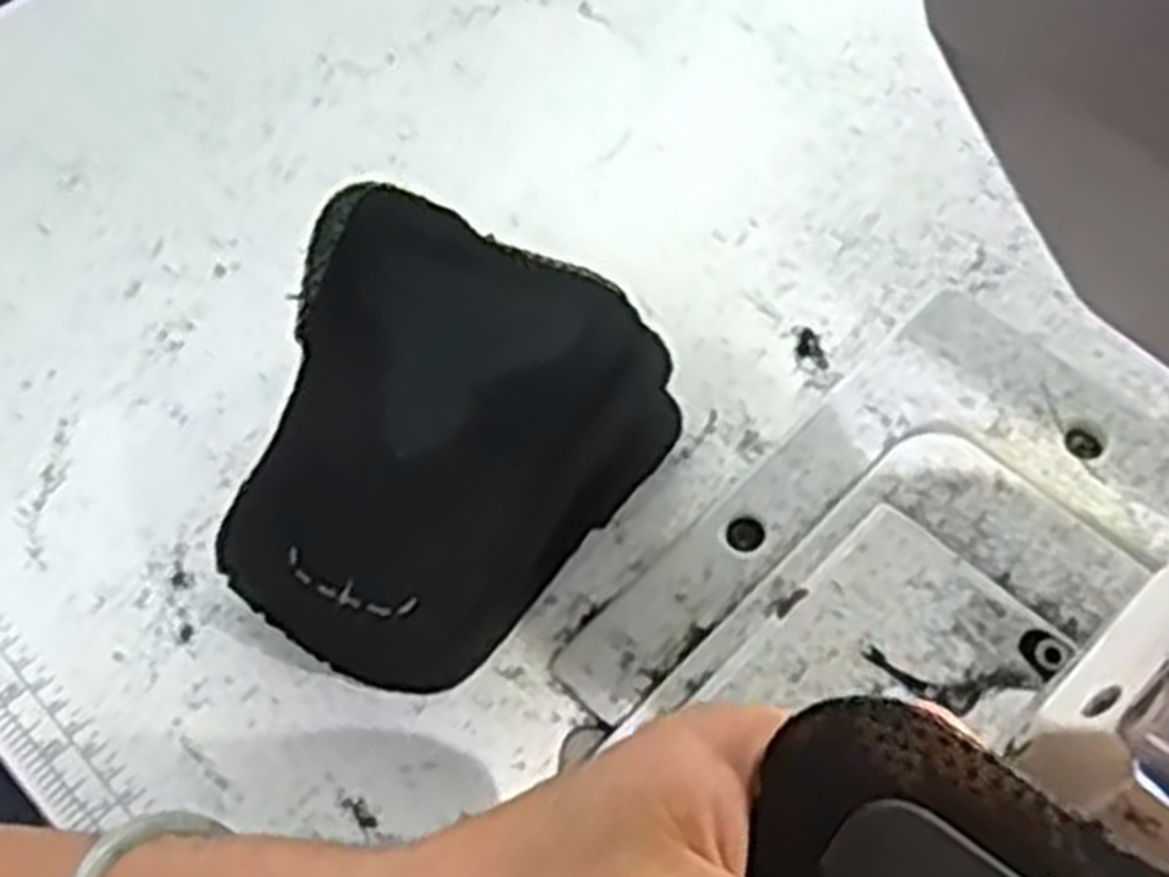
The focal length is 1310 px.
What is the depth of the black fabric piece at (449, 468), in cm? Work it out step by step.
Edge pixels: (530, 252), (339, 674)
Real size ≈ 14.6 cm
Size in pixels = √((530 - 339)² + (674 - 252)²) = 463 px
Distance = focal length × real size / size in pixels = 1310 × 14.6 / 463 = 41.3 cm
